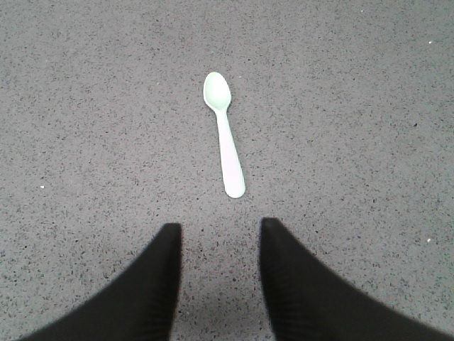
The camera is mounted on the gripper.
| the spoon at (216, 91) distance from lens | 41.2 centimeters |
